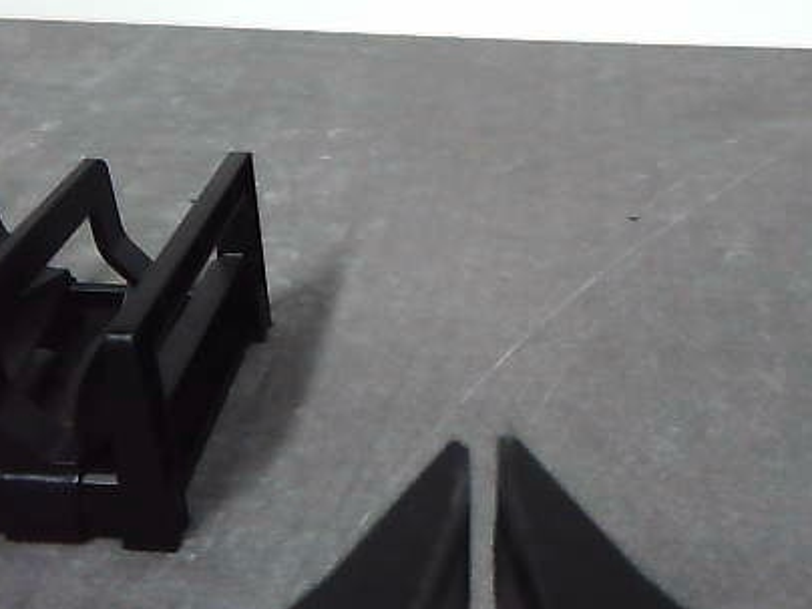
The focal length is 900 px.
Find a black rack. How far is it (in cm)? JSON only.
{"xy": [19, 400], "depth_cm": 26.5}
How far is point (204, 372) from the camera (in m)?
0.308
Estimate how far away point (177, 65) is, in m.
0.648
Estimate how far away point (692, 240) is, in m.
0.448
